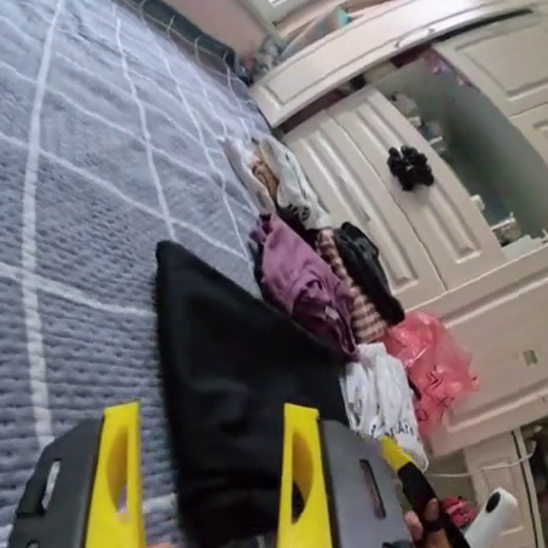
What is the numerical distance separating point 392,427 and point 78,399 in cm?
59.2

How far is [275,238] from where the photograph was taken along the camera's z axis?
0.629 meters

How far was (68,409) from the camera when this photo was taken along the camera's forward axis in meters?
0.170

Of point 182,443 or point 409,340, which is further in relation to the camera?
point 409,340

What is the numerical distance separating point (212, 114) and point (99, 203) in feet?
2.621

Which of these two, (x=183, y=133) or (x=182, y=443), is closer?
(x=182, y=443)

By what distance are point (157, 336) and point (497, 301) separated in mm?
1129

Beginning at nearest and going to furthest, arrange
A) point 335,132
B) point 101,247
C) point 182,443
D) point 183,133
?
point 182,443, point 101,247, point 183,133, point 335,132

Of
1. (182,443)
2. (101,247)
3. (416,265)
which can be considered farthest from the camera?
(416,265)

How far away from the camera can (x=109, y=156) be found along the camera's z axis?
1.316ft

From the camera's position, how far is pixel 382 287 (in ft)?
3.010

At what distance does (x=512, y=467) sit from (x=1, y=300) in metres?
1.330

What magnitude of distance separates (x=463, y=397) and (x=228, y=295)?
34.45 inches

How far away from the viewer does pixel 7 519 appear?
96 mm

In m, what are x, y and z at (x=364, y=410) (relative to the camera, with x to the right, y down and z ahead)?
(0.178, 0.243, 0.601)

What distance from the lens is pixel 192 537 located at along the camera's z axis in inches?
7.46

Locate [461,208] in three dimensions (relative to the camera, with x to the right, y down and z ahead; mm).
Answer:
(674, -280, 1198)

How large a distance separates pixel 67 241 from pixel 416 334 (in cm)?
94.9

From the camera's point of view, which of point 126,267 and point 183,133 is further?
point 183,133

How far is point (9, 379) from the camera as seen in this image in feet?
0.473

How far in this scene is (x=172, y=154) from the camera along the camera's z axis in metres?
0.574

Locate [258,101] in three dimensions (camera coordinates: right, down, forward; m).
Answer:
(-0.048, -0.908, 1.745)

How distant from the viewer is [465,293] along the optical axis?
3.590 ft
